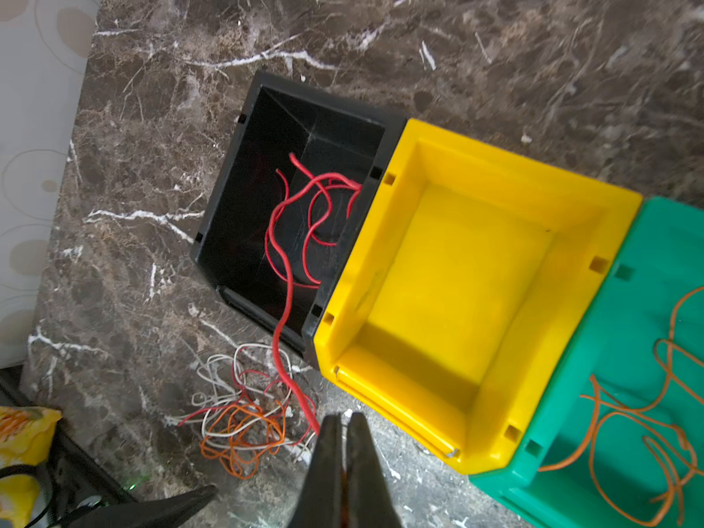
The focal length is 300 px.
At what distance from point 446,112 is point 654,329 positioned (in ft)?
0.653

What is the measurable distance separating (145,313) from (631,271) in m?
0.437

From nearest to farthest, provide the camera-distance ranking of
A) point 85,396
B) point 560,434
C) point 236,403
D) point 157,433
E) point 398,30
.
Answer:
point 560,434
point 398,30
point 236,403
point 157,433
point 85,396

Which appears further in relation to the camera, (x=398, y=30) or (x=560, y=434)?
(x=398, y=30)

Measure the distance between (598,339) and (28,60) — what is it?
2.247ft

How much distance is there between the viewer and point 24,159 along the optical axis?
1.377ft

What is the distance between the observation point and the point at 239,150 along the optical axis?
0.707 ft

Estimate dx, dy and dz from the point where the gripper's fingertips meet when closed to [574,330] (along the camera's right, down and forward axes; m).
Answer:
(0.111, -0.020, 0.052)

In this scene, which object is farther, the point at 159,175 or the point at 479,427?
the point at 159,175

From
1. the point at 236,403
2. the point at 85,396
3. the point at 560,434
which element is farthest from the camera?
the point at 85,396

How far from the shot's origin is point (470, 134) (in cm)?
23.7

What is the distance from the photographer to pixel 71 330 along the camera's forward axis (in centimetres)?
39.9

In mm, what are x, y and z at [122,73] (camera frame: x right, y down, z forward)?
(-301, -233, 377)

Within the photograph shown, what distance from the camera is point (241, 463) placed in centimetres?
30.0

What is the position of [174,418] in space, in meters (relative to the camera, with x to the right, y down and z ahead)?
(-0.202, 0.163, 0.331)

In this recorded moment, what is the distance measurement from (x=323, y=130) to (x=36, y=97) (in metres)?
0.476

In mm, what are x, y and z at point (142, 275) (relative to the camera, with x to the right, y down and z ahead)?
(-257, 13, 355)

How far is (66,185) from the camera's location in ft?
1.349

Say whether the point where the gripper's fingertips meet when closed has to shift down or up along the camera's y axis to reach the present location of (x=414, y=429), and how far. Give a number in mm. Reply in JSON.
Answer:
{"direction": "down", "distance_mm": 60}

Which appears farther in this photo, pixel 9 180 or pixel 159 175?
pixel 9 180

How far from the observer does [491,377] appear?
8.26 inches

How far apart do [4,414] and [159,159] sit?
16.02 inches

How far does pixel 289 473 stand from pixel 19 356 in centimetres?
53.7

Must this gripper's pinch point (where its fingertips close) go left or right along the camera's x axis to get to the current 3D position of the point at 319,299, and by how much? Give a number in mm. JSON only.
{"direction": "left", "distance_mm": 19}

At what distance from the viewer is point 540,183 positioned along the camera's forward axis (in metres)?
0.153

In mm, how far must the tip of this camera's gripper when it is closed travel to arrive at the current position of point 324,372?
134

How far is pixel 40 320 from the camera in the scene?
0.423 metres
